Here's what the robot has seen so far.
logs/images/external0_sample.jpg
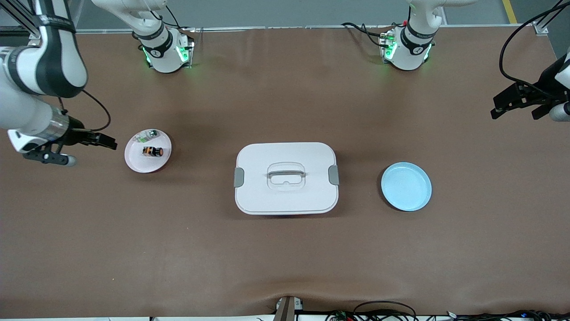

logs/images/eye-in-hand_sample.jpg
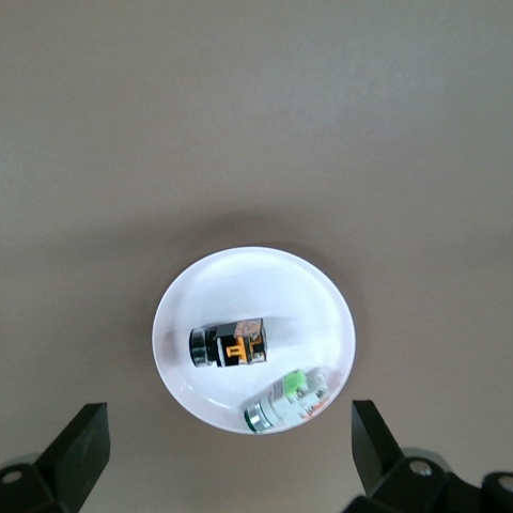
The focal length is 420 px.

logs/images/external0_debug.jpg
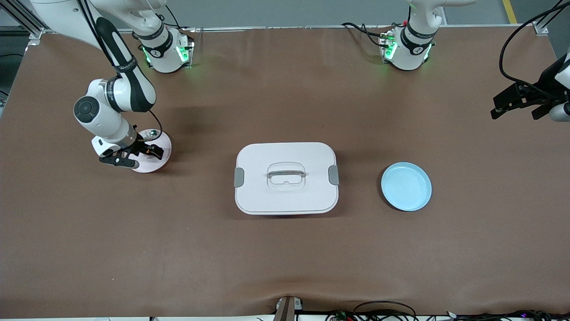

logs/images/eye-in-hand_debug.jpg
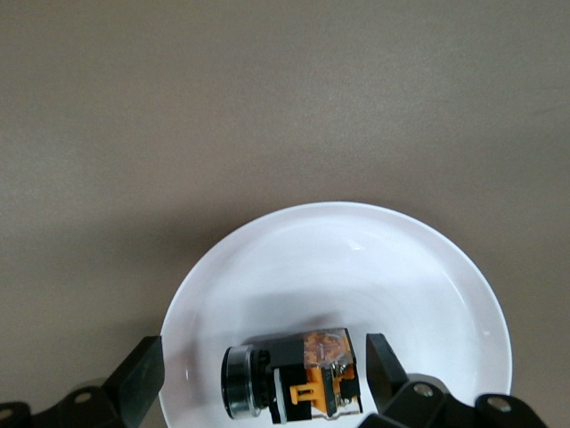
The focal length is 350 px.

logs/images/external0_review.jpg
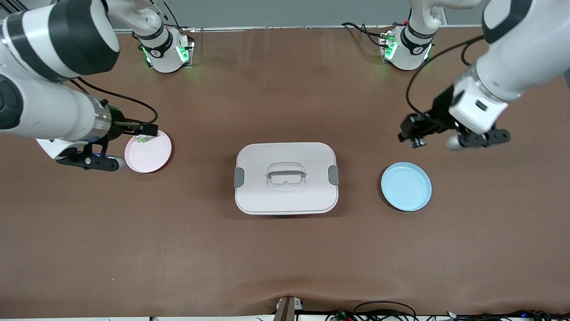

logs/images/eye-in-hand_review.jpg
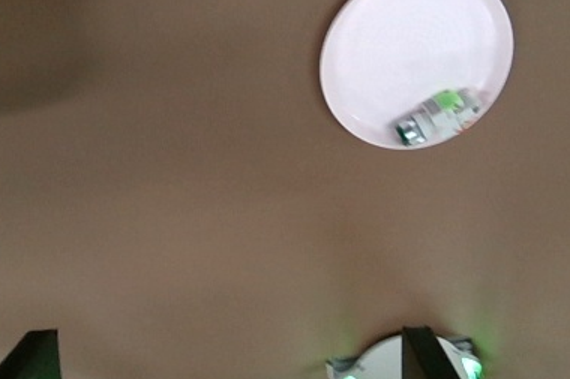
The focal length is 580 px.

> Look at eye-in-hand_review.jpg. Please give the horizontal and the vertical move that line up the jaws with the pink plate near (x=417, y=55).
right 159 mm, up 83 mm
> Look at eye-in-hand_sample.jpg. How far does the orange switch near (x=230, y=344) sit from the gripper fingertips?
199 mm
